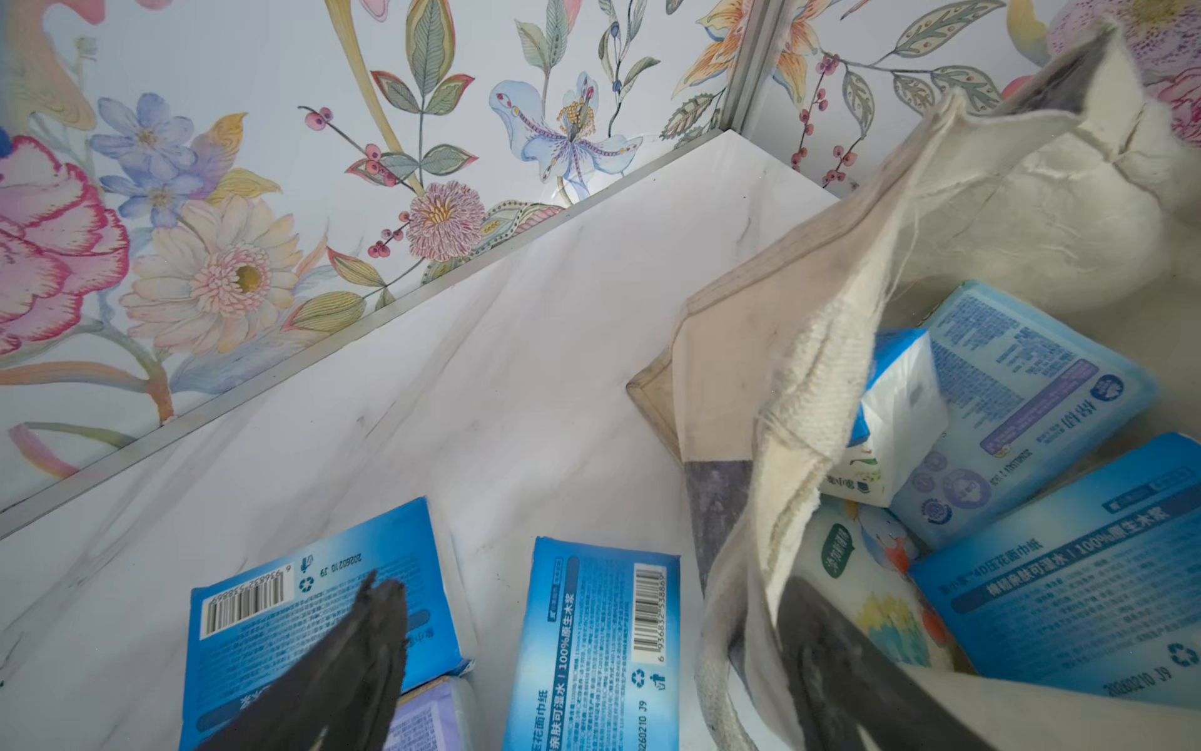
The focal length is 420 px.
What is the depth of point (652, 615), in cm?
23.9
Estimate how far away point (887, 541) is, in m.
0.252
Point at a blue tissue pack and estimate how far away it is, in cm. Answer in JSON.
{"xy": [598, 661], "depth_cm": 22.4}
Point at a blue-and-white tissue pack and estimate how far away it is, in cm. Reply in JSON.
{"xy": [1040, 392], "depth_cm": 22.4}
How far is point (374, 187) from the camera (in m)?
0.377
